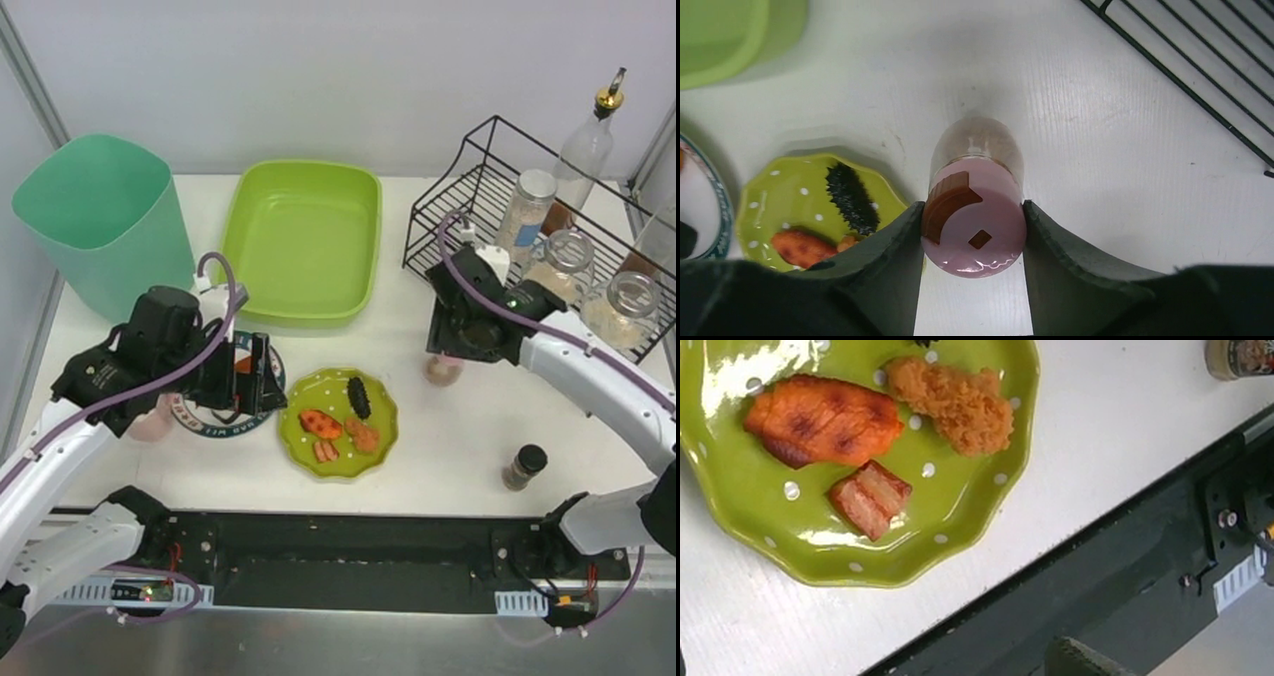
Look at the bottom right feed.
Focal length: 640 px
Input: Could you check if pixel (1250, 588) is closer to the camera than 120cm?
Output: yes
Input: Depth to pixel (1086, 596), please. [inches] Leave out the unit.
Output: 17.5
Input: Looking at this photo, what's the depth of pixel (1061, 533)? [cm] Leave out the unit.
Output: 42.0
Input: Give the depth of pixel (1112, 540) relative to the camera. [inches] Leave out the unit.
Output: 17.8
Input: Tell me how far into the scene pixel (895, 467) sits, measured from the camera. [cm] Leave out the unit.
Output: 33.2
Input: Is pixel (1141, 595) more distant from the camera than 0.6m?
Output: no
